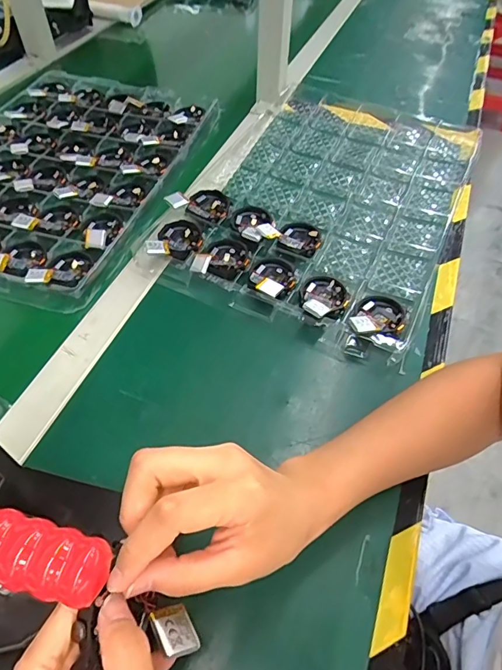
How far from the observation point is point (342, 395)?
40.1cm

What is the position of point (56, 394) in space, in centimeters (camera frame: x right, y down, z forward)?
(-17.0, 5.2, 39.2)

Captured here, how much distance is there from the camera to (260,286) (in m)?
0.46

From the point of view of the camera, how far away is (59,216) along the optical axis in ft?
1.77

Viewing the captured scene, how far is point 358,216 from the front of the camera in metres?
0.55

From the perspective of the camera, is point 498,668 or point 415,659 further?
point 415,659

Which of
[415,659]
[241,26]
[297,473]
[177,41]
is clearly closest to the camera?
[297,473]

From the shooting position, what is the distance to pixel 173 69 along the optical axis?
1295mm

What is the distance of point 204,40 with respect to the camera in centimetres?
111.2

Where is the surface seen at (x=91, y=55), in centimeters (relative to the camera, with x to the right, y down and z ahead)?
(-37.2, -65.2, 104.9)

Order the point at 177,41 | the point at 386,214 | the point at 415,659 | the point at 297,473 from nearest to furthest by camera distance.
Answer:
the point at 297,473 → the point at 415,659 → the point at 386,214 → the point at 177,41

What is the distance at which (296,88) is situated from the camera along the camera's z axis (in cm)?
73.3

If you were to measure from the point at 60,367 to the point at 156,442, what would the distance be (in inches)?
4.64

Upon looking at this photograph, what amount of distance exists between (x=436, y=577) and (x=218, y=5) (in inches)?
47.43

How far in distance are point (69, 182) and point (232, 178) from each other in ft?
0.69

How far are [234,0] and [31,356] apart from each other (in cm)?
96.0

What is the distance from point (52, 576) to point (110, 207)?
0.47 meters

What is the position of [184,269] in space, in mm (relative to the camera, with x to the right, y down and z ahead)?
(-70, -68, 468)

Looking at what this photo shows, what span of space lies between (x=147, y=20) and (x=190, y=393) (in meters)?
1.23

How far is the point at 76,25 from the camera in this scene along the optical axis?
2.747ft

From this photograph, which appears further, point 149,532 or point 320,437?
point 320,437

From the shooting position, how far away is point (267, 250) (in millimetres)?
493

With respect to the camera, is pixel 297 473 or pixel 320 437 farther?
pixel 320 437
